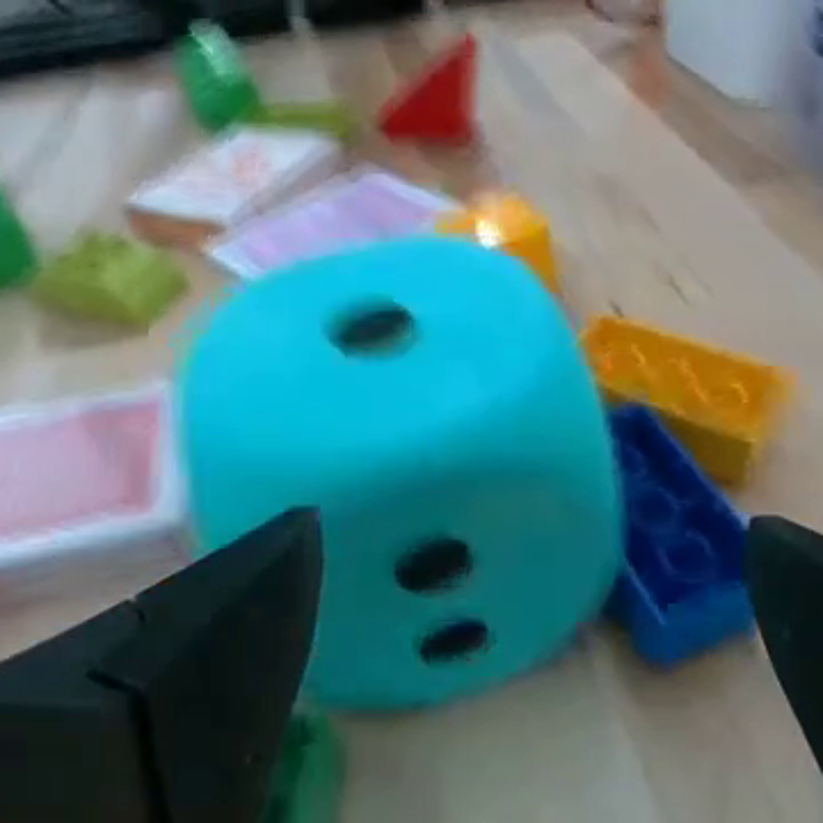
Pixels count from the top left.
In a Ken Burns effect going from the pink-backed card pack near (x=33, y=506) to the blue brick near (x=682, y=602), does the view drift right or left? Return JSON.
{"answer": "right"}
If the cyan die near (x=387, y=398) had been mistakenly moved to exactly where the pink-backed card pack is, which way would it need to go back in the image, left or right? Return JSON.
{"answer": "right"}
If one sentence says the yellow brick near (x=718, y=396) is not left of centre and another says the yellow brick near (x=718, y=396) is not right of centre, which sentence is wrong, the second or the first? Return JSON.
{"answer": "the second"}
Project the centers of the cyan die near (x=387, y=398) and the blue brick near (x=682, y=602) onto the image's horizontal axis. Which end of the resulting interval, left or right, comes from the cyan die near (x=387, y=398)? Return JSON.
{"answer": "left"}
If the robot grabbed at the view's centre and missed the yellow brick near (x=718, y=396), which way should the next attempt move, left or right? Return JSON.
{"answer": "right"}
